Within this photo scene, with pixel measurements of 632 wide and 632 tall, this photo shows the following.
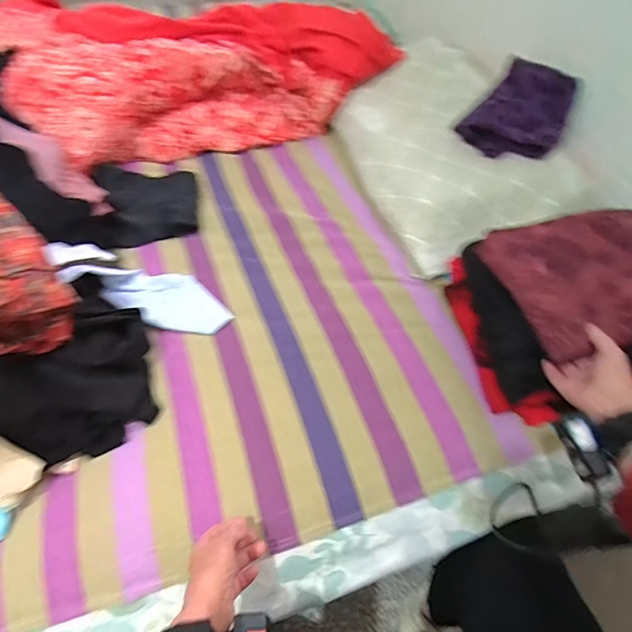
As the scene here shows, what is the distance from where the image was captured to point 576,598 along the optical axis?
1.702 ft

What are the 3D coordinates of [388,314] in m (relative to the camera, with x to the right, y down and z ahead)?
(0.127, -0.002, 0.699)

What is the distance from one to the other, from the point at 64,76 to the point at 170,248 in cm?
41.9

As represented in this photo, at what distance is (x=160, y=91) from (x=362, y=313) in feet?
2.31

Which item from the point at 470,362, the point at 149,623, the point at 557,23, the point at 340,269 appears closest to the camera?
the point at 149,623

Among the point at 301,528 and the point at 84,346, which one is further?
the point at 84,346

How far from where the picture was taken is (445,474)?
1.851 ft

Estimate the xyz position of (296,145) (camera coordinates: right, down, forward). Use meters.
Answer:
(-0.049, -0.432, 1.005)

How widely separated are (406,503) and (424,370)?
20.2 cm

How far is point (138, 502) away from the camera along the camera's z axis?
20.71 inches

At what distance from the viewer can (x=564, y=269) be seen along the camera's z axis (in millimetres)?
546

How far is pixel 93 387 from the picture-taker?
0.57 meters

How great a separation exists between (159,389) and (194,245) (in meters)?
0.31

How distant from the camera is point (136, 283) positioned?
2.304 ft

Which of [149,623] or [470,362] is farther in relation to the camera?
[470,362]

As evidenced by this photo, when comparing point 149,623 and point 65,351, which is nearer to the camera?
point 149,623

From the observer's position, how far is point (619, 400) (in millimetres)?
431

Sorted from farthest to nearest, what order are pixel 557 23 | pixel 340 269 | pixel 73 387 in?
pixel 557 23 → pixel 340 269 → pixel 73 387

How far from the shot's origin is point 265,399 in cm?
61.9

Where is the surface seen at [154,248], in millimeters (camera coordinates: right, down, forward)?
(-320, -134, 787)

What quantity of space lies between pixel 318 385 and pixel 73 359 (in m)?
0.36

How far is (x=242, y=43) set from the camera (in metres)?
0.97

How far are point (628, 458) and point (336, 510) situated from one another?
339 millimetres
